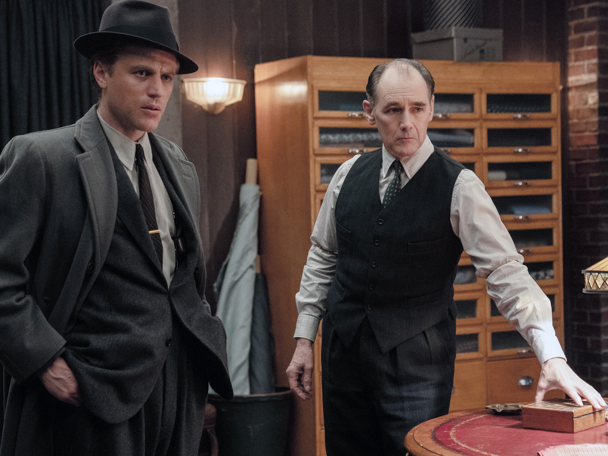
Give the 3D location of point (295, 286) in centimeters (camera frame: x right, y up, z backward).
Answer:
(-4, -29, -391)

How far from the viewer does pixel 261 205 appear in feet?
14.0

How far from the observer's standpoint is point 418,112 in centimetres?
213

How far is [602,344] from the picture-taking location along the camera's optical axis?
4562 millimetres

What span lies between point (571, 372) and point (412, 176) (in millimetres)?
691

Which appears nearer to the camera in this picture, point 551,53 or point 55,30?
point 55,30

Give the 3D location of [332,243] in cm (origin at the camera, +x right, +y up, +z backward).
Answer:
(9, -5, -234)

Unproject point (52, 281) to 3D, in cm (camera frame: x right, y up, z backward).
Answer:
(-55, -12, -175)

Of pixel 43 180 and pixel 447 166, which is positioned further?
pixel 447 166

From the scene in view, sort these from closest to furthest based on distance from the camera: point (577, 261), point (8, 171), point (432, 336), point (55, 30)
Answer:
point (8, 171) < point (432, 336) < point (55, 30) < point (577, 261)

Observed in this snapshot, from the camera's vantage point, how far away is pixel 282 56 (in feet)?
14.5

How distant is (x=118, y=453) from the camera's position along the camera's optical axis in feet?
5.66

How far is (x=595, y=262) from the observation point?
4.69 metres

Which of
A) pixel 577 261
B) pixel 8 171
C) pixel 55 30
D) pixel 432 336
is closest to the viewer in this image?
pixel 8 171

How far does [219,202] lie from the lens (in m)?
4.31

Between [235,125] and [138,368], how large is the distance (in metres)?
2.74

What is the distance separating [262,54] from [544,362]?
3.00m

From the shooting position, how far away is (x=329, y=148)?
12.5 feet

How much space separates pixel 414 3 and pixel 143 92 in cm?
318

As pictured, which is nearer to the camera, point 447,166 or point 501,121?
point 447,166

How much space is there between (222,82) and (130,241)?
7.98 ft

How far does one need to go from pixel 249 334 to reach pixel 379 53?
1.83 meters

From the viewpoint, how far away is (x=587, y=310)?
4666 millimetres
